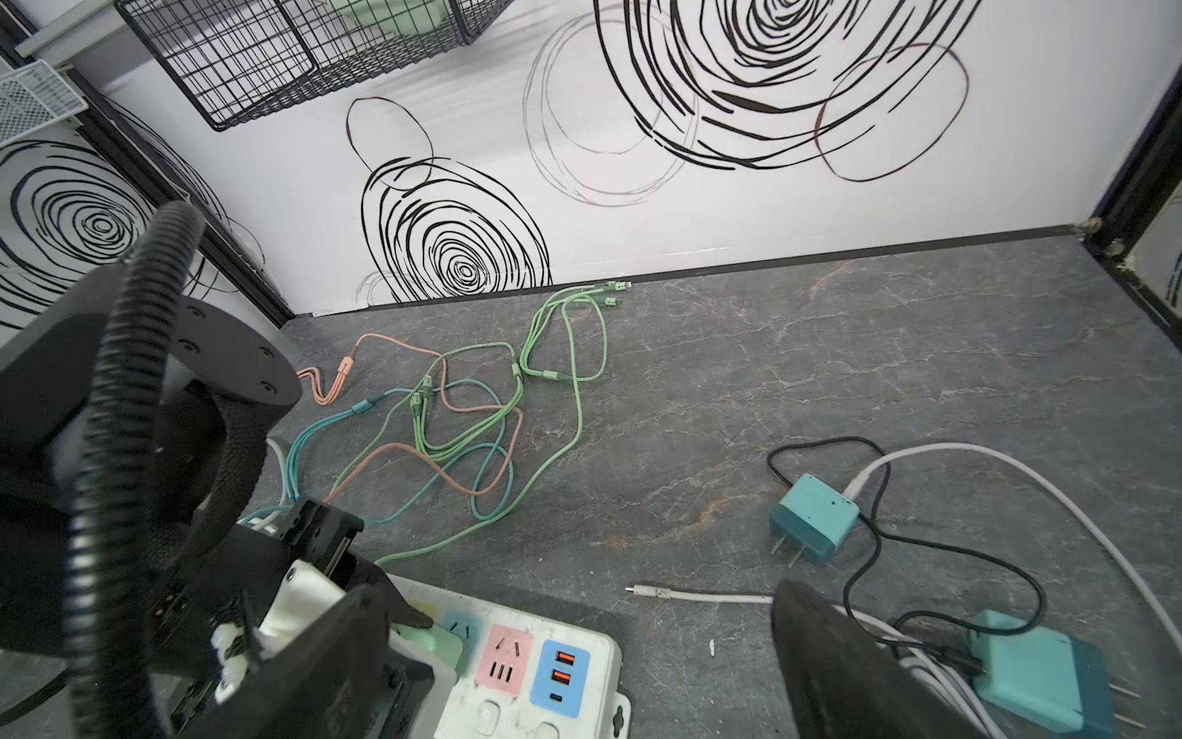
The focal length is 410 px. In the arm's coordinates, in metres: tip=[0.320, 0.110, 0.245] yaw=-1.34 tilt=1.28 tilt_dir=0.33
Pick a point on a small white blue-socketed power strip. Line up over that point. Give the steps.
Small white blue-socketed power strip: at (539, 668)
Spot straight below the gripper: (689, 735)
Offset right in the image ≈ -0.089 m
Offset up in the image ≈ 0.032 m
Image right, in the arm's axes = (cos(yaw), sin(yaw)) = (cos(-1.34), sin(-1.34)) = (0.229, -0.973)
Image up, in the arm's axes = (-sin(yaw), cos(yaw)) = (0.973, 0.229)
Move = offset right × image right + offset up × image up = -0.089 × (0.229, -0.973) + 0.032 × (0.973, 0.229) = (0.011, 0.094) m
Target = tip + move = (0.320, 0.110) + (0.011, 0.094) = (0.331, 0.204) m
Length of the move = √(0.011² + 0.094²) = 0.095 m
Lined up to begin with (within 0.02 m)? 0.095 ≥ 0.02, so no
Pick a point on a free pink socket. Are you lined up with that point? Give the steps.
Free pink socket: at (506, 653)
Spot straight below the gripper: (689, 735)
Offset right in the image ≈ -0.113 m
Offset up in the image ≈ 0.042 m
Image right, in the arm's axes = (cos(yaw), sin(yaw)) = (cos(-1.34), sin(-1.34)) = (0.229, -0.973)
Image up, in the arm's axes = (-sin(yaw), cos(yaw)) = (0.973, 0.229)
Move = offset right × image right + offset up × image up = -0.113 × (0.229, -0.973) + 0.042 × (0.973, 0.229) = (0.015, 0.120) m
Target = tip + move = (0.320, 0.110) + (0.015, 0.120) = (0.335, 0.230) m
Length of the move = √(0.015² + 0.120²) = 0.121 m
Lined up (within 0.02 m)? 0.121 ≥ 0.02, so no
